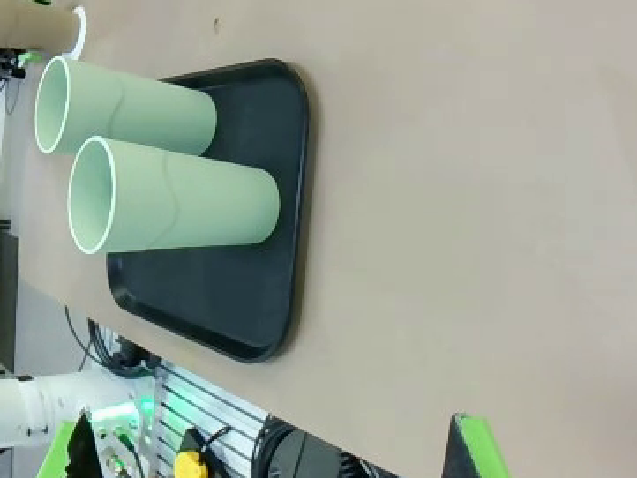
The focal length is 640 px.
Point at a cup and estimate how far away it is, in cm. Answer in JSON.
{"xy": [138, 196], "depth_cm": 44.1}
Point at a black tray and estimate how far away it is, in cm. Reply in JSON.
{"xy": [224, 297], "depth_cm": 59.9}
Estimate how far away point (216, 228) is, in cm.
50.5
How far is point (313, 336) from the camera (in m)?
0.505
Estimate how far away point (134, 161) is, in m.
0.447
